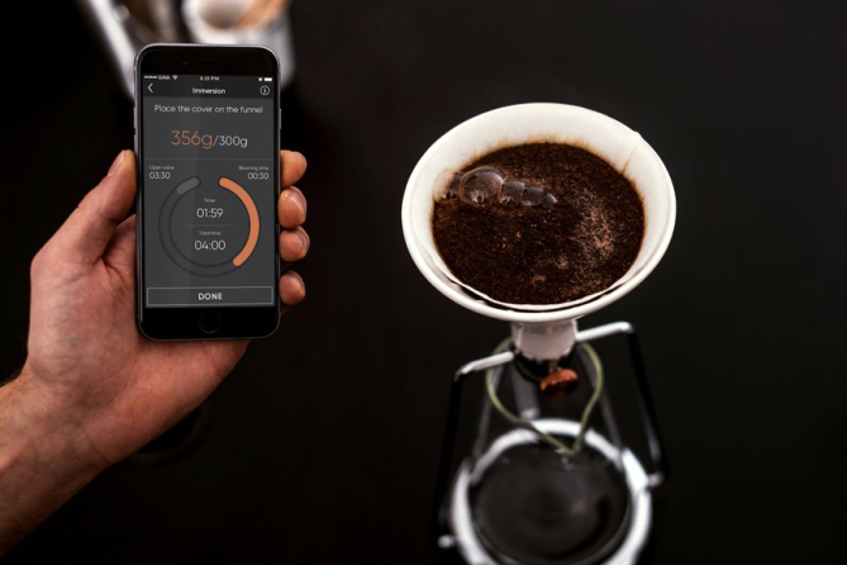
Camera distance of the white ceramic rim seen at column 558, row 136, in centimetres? ~63.2 centimetres.
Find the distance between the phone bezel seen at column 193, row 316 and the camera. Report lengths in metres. ~0.690 metres.
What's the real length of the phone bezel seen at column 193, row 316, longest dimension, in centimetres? ~14.3 centimetres.
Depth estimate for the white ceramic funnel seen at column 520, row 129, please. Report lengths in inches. ~24.8 inches.
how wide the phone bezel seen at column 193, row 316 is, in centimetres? ~7.0 centimetres.
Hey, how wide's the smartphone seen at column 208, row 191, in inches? ~2.7 inches.
